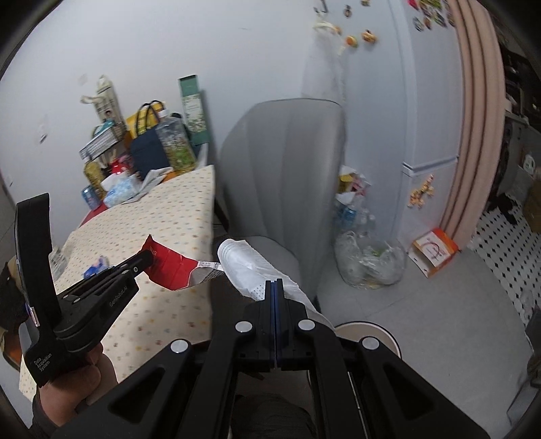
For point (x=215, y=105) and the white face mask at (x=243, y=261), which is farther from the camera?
point (x=215, y=105)

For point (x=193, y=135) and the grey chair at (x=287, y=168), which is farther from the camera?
point (x=193, y=135)

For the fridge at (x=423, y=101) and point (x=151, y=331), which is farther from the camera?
the fridge at (x=423, y=101)

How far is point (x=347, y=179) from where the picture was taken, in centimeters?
around 107.8 centimeters

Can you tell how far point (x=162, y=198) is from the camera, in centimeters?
around 52.6 centimeters

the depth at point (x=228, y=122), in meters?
around 0.946 meters

